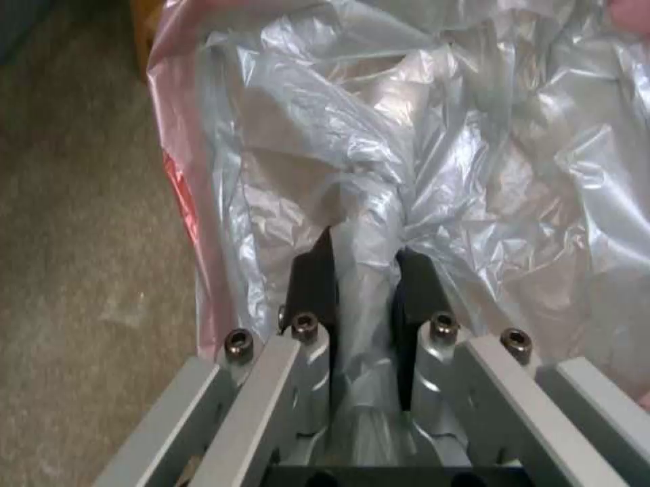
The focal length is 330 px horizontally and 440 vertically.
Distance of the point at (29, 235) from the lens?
36.8 cm
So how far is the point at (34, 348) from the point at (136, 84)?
26.4 cm
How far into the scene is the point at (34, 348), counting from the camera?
34.8 cm
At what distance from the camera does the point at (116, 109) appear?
41.2 cm
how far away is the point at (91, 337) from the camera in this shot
35.7 cm
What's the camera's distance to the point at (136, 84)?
43.5 cm
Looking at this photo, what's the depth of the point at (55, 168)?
37.4 cm
